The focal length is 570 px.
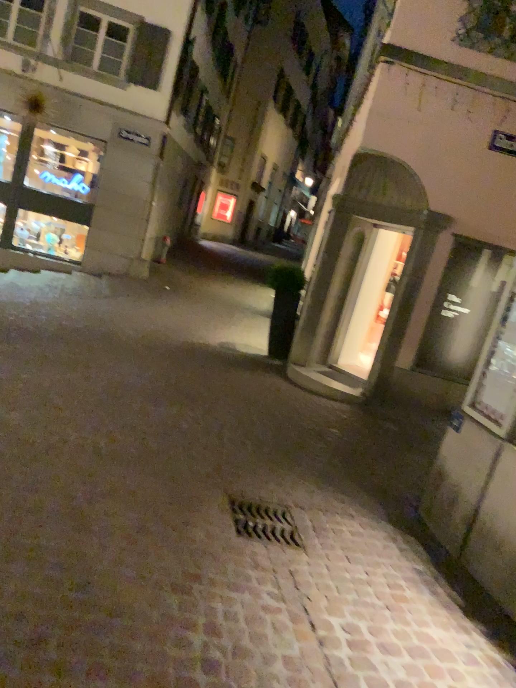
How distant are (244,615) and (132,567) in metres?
0.50

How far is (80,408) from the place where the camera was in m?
4.25

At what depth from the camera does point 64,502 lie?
277cm

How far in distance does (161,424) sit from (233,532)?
1547 millimetres

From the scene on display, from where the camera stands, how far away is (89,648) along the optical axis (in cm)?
184

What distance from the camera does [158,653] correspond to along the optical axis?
6.25 ft

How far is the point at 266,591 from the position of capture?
2.48 m

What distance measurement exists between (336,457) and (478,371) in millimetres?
1410

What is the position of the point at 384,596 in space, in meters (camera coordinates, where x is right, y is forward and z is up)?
(0.60, 2.70, -1.23)

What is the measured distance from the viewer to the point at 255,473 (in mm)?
3900

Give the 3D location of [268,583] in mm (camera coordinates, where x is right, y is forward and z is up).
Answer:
(52, 2557, -1103)

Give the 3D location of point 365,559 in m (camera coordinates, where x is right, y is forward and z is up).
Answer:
(0.58, 3.05, -1.19)

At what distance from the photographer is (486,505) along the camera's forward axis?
3193 mm

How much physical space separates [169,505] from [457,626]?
1508 mm

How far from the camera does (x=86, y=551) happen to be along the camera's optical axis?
7.86 ft

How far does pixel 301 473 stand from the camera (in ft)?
13.4
